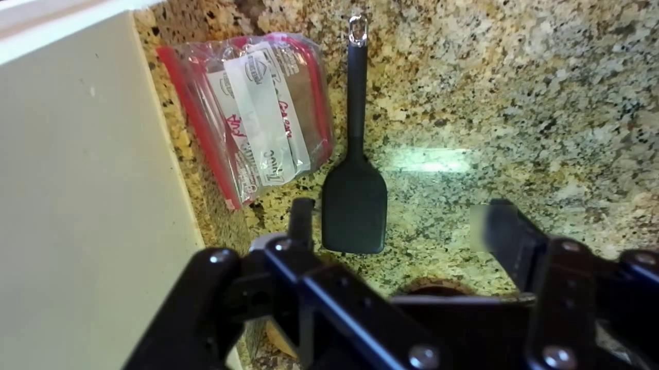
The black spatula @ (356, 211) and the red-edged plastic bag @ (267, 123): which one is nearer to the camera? The red-edged plastic bag
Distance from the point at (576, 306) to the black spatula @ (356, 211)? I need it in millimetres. ~464mm
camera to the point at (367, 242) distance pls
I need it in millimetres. ~573mm
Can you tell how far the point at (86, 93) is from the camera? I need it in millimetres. ~290mm
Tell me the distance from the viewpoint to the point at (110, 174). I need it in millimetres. ~321mm
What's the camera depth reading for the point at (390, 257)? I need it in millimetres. ~620mm
